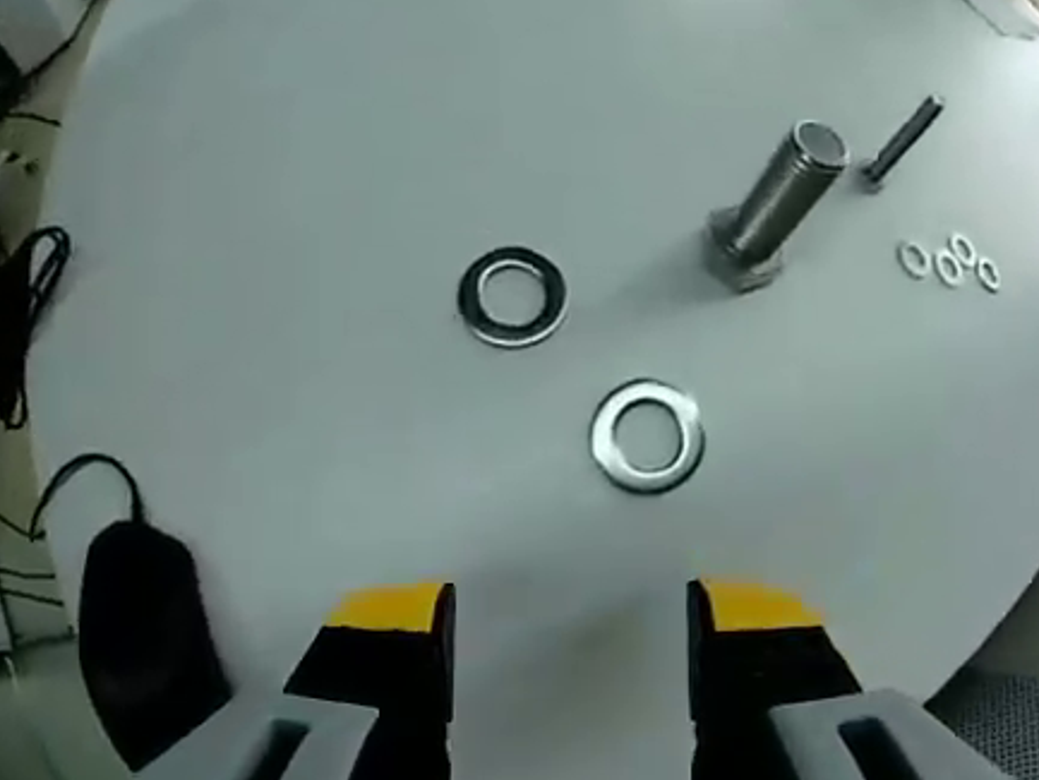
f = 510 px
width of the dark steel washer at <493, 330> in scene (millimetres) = 36
